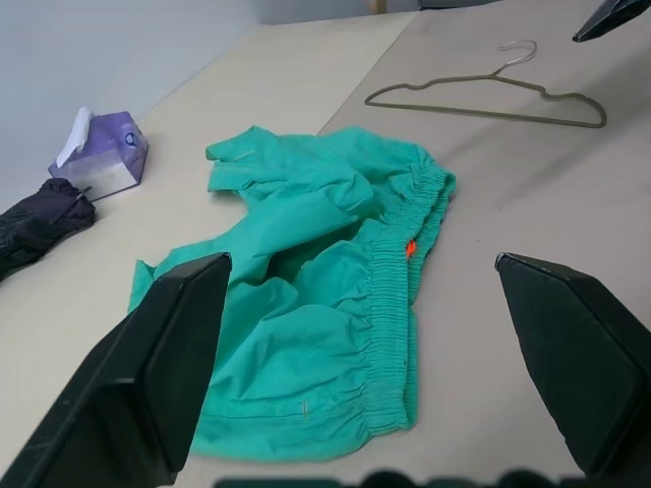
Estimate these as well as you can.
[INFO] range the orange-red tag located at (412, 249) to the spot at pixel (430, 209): 0.049 m
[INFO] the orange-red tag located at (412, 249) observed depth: 0.302 m
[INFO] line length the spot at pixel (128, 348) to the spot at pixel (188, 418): 0.021 m
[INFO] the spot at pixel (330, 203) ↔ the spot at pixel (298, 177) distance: 0.056 m
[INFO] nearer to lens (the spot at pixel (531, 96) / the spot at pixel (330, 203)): the spot at pixel (330, 203)
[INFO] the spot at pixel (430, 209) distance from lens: 0.332 m
